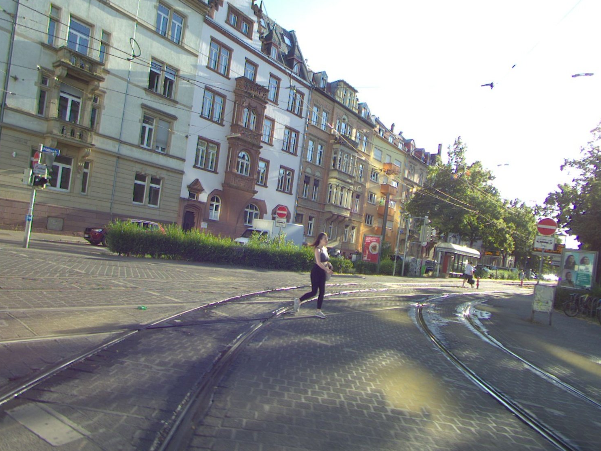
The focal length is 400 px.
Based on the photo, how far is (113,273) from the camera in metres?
10.9

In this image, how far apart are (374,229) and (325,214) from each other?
41.9 ft

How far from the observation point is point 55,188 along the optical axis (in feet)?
76.7

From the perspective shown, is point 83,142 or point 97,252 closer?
point 97,252

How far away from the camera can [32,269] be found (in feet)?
31.4

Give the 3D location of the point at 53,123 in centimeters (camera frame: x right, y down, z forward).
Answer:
(-1397, -554, 2217)

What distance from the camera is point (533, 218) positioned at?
120ft

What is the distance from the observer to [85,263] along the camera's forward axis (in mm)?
12230

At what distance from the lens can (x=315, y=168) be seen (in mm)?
43630

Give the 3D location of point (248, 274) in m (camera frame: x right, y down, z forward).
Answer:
(-2.19, 1.98, 16.75)

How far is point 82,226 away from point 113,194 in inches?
112

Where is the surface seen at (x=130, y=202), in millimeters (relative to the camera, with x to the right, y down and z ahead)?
(-11749, -1496, 27110)

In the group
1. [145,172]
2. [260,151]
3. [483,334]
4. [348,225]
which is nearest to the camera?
[483,334]

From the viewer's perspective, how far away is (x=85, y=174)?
27.7 metres

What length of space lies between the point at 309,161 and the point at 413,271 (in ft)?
55.6

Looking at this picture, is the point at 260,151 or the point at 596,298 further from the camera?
the point at 260,151

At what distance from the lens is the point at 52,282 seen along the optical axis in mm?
8318

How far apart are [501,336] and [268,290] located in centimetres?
649

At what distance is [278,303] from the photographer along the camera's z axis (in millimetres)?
10111

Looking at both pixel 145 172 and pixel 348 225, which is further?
pixel 348 225

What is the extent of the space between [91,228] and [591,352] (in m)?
21.9

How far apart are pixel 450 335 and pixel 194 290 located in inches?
245

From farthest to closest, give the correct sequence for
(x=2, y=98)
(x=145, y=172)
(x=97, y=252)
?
(x=145, y=172) > (x=2, y=98) > (x=97, y=252)
